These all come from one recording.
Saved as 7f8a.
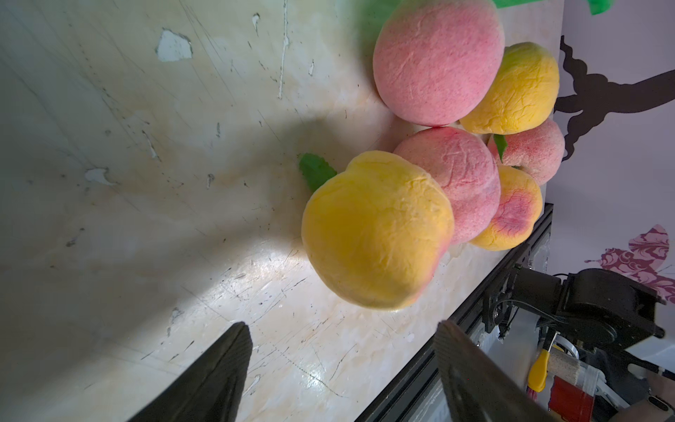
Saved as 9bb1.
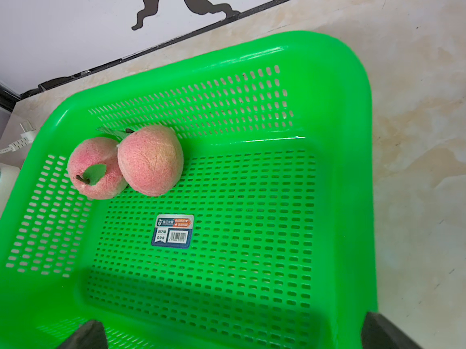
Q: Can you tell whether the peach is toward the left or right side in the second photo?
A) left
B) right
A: A
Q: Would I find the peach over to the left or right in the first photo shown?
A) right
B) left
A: A
